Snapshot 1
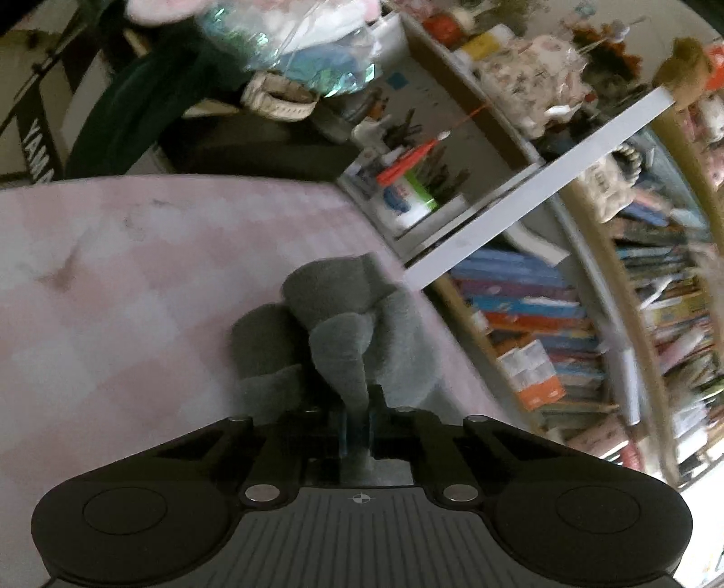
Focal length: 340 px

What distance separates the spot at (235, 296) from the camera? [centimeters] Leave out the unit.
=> 18.5
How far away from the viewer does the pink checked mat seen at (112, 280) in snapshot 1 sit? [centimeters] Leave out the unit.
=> 12.0
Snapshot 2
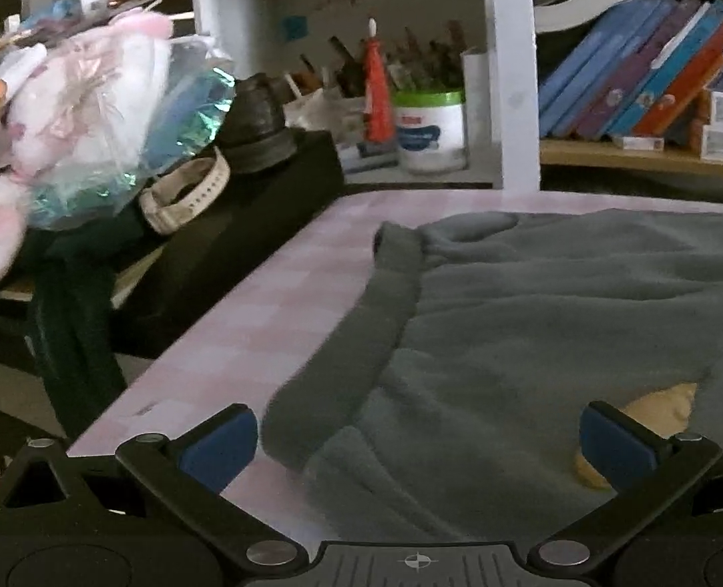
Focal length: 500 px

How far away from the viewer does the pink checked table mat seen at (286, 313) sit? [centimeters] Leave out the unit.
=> 31.7
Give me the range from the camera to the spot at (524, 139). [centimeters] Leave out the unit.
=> 47.3
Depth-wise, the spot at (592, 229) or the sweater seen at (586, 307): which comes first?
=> sweater seen at (586, 307)
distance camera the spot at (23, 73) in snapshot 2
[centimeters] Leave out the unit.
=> 35.0
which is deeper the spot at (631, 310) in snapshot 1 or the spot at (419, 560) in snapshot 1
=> spot at (631, 310) in snapshot 1
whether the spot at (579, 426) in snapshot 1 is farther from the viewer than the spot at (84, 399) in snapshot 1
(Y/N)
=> Y
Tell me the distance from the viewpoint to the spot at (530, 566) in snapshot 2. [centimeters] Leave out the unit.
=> 5.5
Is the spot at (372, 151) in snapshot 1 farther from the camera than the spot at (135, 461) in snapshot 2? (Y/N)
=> Y
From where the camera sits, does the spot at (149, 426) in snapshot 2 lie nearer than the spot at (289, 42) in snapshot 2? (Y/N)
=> Y
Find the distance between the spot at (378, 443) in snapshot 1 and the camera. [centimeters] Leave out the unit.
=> 9.1
